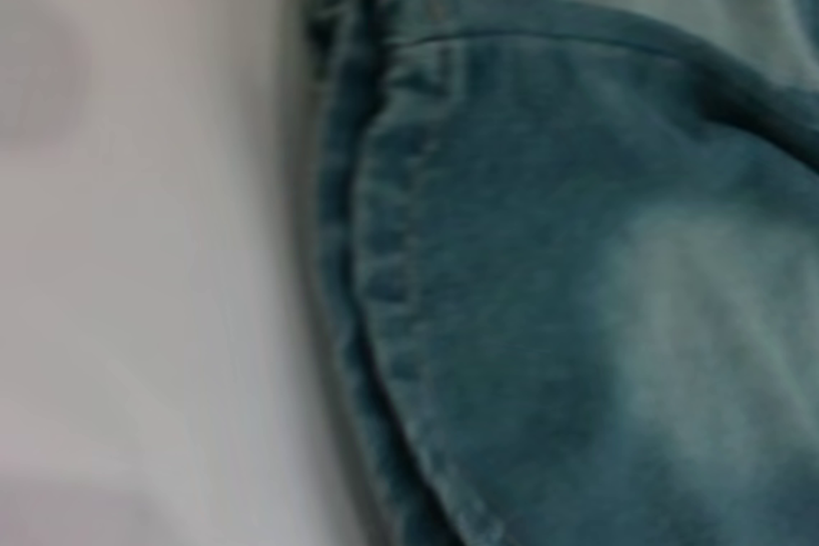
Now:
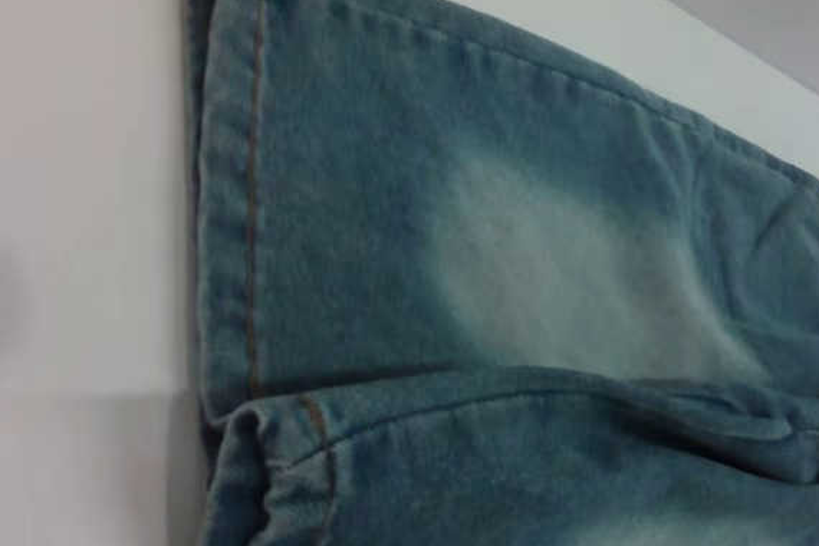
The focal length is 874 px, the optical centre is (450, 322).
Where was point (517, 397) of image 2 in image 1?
[619, 47]
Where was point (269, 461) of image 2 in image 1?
[388, 40]
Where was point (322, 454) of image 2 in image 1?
[439, 45]
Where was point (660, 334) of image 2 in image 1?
[748, 42]
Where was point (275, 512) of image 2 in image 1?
[394, 93]
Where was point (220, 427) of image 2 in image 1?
[331, 19]
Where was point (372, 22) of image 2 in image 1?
out of view
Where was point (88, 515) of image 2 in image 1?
[206, 86]
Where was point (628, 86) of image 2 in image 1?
out of view
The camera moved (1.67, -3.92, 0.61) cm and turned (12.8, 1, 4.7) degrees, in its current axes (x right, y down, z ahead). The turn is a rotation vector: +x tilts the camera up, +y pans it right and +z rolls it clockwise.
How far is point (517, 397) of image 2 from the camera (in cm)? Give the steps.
In image 1: (619, 47)
Lens distortion: small
Without the rotation = (619, 47) rotated by (-12.8, -1, -4.7) degrees = (582, 239)
Shift in y = 239 − 397 = -158 px
Pixels from centre = 239 − 322 = -83 px
Depth = (focal length × move down − pixels from centre × move ahead) / shift = (874 × (-3.92) − (-83) × 0.61) / (-158) = (-3426.08 − (-50.63)) / (-158) = -3375.45 / (-158) = 21.4 cm
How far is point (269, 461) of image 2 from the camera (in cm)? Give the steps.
In image 1: (388, 40)
Lens distortion: small
Without the rotation = (388, 40) rotated by (-12.8, -1, -4.7) degrees = (362, 250)
Shift in y = 250 − 461 = -211 px
Pixels from centre = 250 − 322 = -72 px
Depth = (focal length × move down − pixels from centre × move ahead) / shift = (874 × (-3.92) − (-72) × 0.61) / (-211) = (-3426.08 − (-43.92)) / (-211) = -3382.16 / (-211) = 16.0 cm
